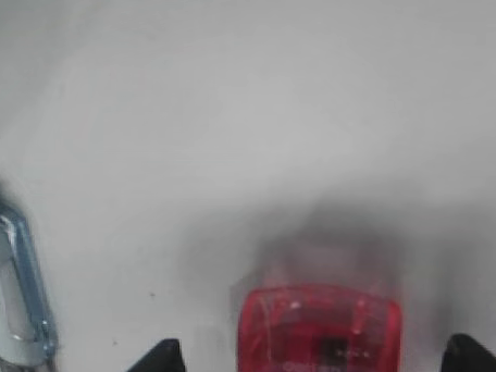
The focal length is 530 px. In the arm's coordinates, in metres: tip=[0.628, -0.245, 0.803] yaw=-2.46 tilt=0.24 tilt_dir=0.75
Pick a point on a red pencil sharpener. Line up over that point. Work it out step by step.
Red pencil sharpener: at (318, 345)
Going straight down, the gripper lands at: (308, 352)
Offset right in the picture ≈ 0.003 m
Offset up in the picture ≈ 0.003 m
Picture right, in the arm's axes = (cos(yaw), sin(yaw)) = (cos(-2.46), sin(-2.46)) = (-0.777, -0.630)
Picture up, in the arm's axes = (-sin(yaw), cos(yaw)) = (0.630, -0.777)
Move = offset right × picture right + offset up × picture up = 0.003 × (-0.777, -0.630) + 0.003 × (0.630, -0.777) = (0.000, -0.004) m
Goal = tip + move = (0.628, -0.245) + (0.000, -0.004) = (0.628, -0.249) m
Distance to move = √(0.000² + (-0.004)²) = 0.004 m
Lined up before moving (within 0.02 m)? 0.004 < 0.02, so yes
